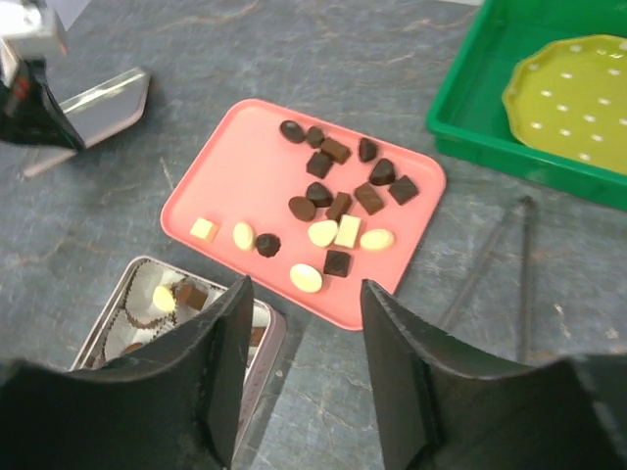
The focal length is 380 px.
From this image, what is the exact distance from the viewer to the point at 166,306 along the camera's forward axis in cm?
42.6

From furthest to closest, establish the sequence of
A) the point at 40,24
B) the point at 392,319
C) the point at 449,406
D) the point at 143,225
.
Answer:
the point at 143,225, the point at 40,24, the point at 392,319, the point at 449,406

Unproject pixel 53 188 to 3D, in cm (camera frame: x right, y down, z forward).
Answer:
(-38.2, -7.0, 56.1)

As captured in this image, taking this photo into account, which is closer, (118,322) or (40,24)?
(40,24)

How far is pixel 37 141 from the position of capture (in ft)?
1.448

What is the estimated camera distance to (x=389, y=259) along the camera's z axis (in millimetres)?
419

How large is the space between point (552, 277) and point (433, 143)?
0.198 meters

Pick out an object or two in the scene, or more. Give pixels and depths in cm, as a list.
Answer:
- metal tin [269, 342]: 39.1 cm
- green bin [470, 108]: 46.8 cm
- pink tray [235, 166]: 50.4 cm

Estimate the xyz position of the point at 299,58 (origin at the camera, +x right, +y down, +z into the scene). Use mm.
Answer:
(-18, -259, 557)

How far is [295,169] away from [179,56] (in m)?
0.307

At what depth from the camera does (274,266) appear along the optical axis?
17.46 inches

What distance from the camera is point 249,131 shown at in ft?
1.707

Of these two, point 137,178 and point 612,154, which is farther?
point 137,178

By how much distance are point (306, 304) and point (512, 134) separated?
0.309m

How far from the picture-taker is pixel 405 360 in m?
0.081

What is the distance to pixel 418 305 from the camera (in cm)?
40.0

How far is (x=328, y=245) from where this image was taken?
1.402 ft

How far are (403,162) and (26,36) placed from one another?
39.4cm
